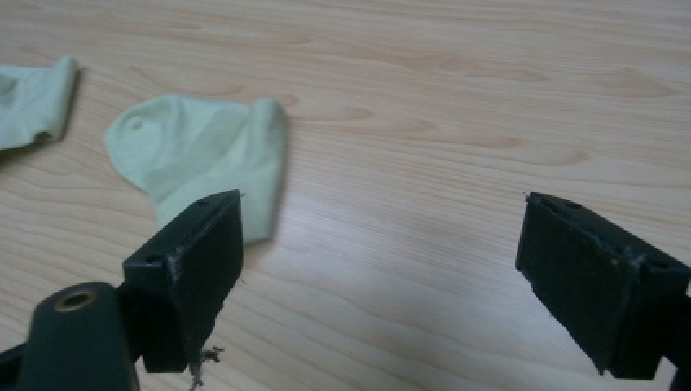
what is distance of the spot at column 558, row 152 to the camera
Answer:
Approx. 190 mm.
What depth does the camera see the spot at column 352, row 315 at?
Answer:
Approx. 151 mm.
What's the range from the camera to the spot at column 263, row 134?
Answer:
Approx. 209 mm.
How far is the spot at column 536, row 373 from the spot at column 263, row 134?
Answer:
Approx. 176 mm.
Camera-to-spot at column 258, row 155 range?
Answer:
Approx. 204 mm.
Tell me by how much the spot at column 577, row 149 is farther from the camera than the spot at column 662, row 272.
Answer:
Approx. 132 mm.
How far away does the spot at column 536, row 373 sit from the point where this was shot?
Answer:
Approx. 134 mm.
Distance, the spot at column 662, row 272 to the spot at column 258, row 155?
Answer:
Approx. 182 mm.
